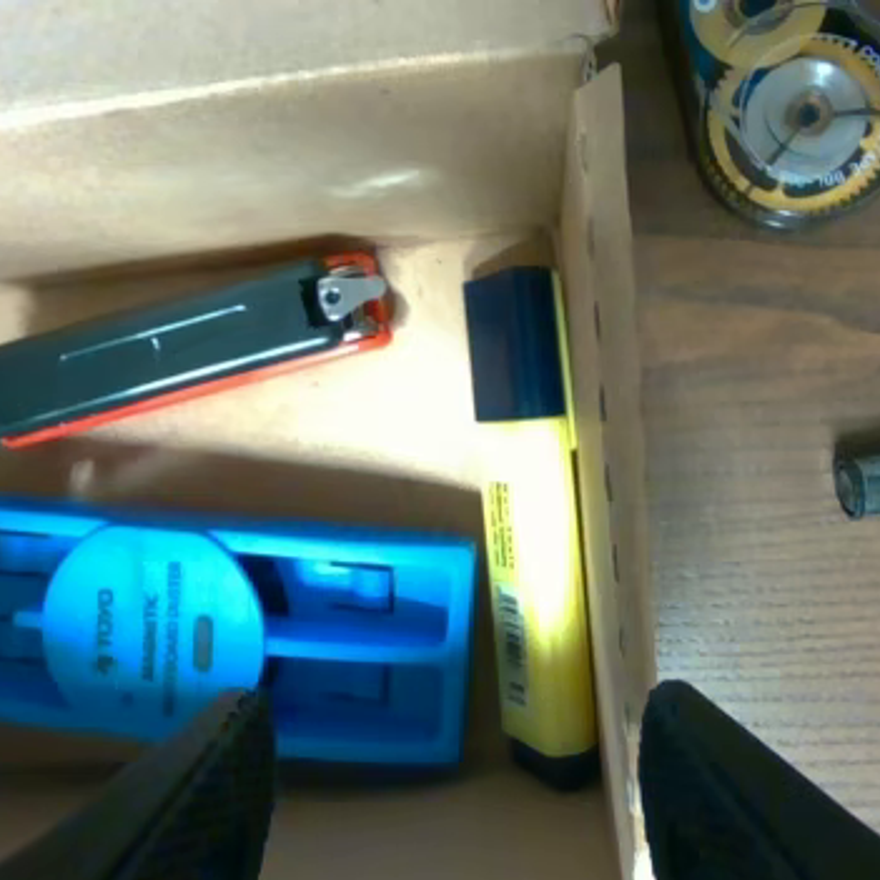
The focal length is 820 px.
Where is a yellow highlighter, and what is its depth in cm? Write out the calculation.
Location: (512, 299)
Opposite edges: (511, 269), (556, 786)
Size in pixels = sqrt((556 - 511)**2 + (786 - 269)**2) = 519 px
Real size ~ 11.7 cm
Depth = focal length * real size / size in pixels = 820 * 11.7 / 519 = 18.5 cm
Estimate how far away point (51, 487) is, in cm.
21.8
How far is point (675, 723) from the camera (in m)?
0.08
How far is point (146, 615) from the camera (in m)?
0.18
